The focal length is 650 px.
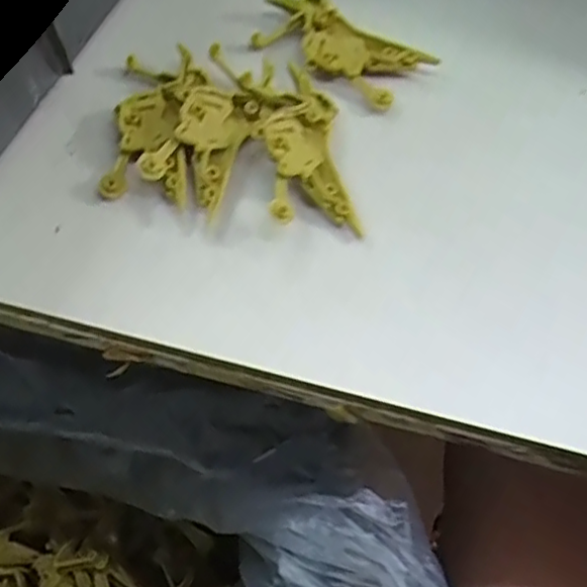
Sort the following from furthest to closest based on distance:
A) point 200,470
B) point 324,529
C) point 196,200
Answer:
point 200,470 > point 324,529 > point 196,200

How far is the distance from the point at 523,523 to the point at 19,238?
1.145 ft

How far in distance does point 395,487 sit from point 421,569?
43 mm

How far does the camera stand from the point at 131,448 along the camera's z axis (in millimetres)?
407

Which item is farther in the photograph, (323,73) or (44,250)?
(323,73)

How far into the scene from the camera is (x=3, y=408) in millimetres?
411

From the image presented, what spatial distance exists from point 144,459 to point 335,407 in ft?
0.55

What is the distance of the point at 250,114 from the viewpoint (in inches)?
13.90

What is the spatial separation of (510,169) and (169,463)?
276 mm

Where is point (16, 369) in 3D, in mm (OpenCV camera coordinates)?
(-164, 45, 390)

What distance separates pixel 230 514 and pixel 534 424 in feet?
0.69

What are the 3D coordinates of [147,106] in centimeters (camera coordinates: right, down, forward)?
(-7.9, -10.0, 35.0)

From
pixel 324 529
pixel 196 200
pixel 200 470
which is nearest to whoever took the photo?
pixel 196 200

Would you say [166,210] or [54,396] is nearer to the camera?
[166,210]

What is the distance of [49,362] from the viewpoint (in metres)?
0.39

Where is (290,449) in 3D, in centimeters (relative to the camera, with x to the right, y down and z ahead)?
(-0.2, 9.2, 38.7)

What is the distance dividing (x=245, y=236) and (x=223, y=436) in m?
0.13

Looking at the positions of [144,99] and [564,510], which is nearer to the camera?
[144,99]

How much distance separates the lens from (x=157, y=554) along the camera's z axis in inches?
23.73

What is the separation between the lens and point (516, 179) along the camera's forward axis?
38.9 cm

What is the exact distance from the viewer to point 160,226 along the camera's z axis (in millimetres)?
331

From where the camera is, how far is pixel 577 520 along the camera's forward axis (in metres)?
0.41

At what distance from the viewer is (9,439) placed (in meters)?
0.43
